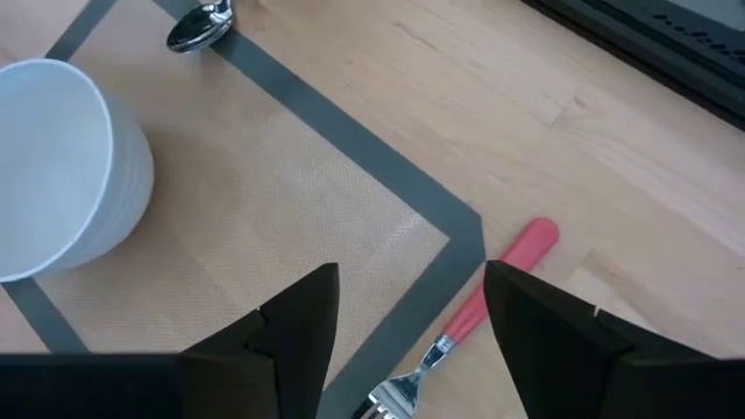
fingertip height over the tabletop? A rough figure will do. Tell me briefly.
I'd estimate 0.15 m.
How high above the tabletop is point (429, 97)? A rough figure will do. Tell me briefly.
Its height is 0.00 m.
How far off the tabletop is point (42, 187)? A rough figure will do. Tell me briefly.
It's 0.02 m up.
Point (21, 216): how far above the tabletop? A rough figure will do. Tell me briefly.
It's 0.03 m up.
